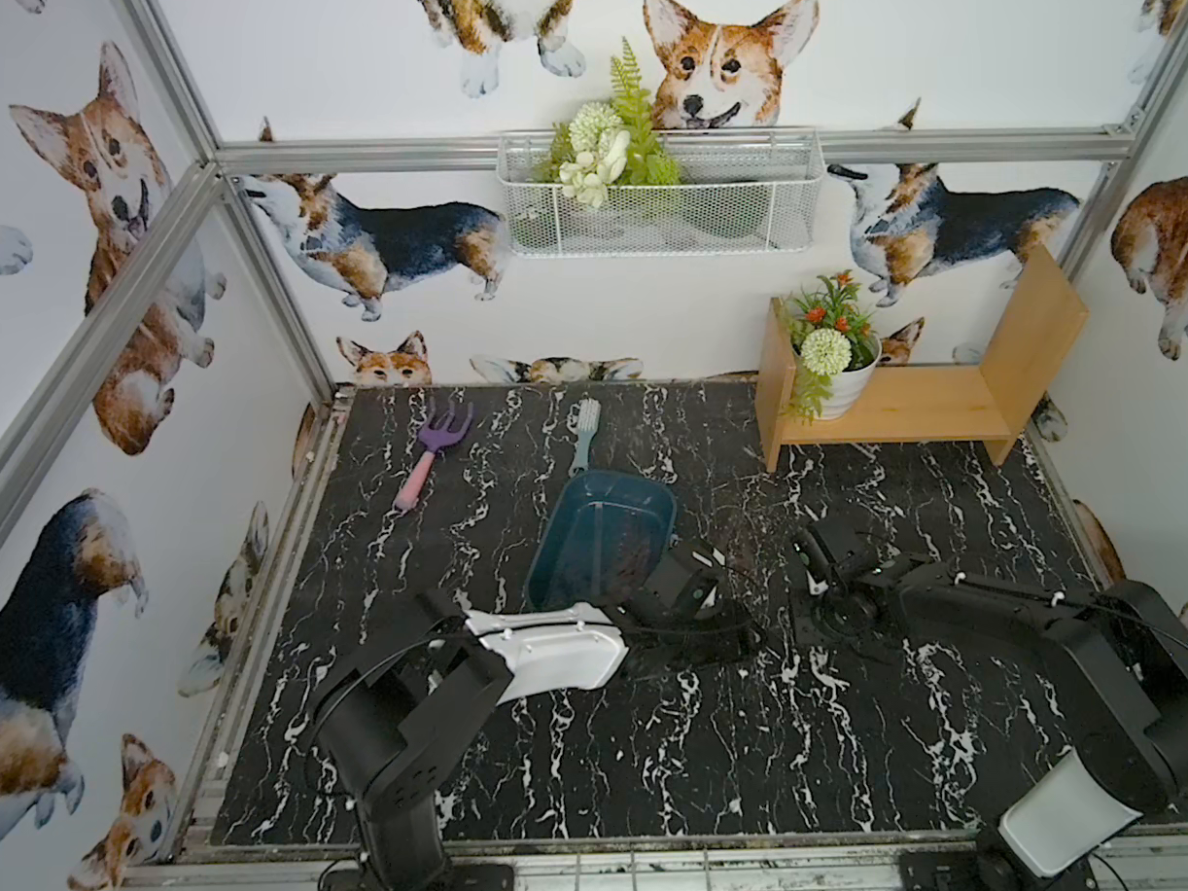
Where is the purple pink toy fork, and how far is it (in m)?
(438, 434), 1.177 m
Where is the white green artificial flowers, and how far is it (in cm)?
(597, 145), 81.3 cm
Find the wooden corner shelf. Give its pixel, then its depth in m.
(990, 403), 1.121 m
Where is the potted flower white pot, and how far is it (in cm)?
(835, 343), 95.4 cm
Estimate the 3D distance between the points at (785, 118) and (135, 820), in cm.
112.5
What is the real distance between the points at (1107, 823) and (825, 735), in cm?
35.3
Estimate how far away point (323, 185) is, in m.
0.987
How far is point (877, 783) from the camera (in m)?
0.835
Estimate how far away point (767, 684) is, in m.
0.908
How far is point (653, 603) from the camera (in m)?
0.720
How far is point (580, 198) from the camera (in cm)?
84.4
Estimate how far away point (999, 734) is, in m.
0.864
